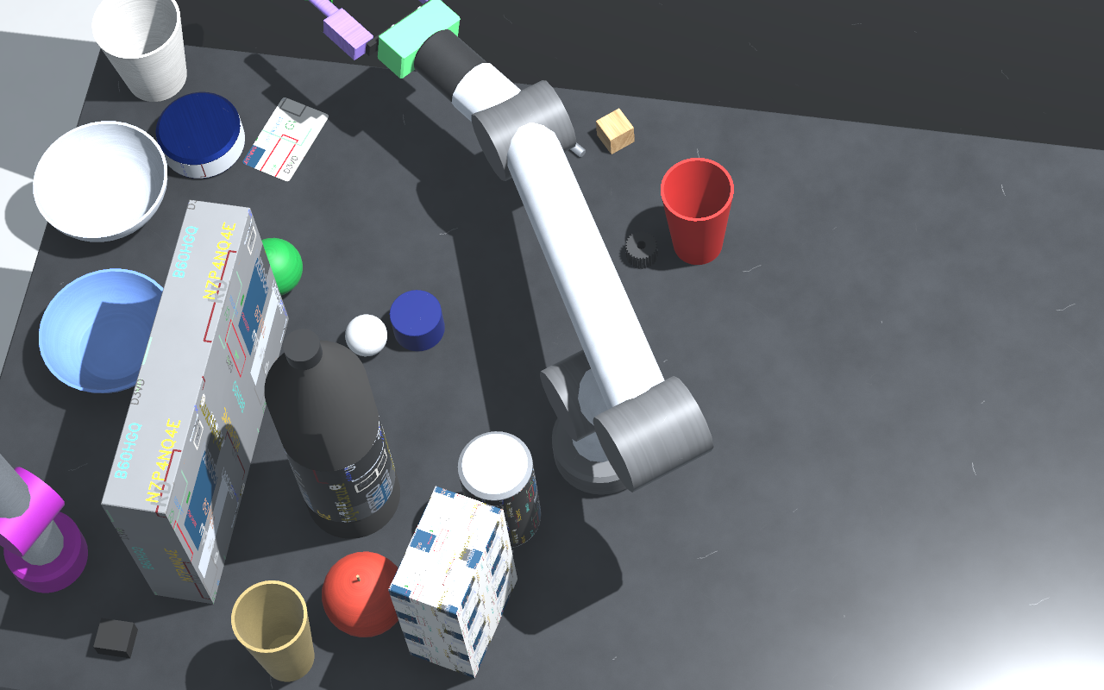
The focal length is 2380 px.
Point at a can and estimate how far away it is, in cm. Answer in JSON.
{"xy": [200, 134], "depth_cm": 236.1}
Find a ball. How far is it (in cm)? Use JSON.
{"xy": [366, 335], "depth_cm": 224.6}
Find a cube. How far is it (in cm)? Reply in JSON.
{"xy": [615, 131], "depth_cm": 234.3}
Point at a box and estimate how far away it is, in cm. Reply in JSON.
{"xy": [454, 581], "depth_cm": 199.3}
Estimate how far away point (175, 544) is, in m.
2.046
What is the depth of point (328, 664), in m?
2.141
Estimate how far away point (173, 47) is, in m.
2.353
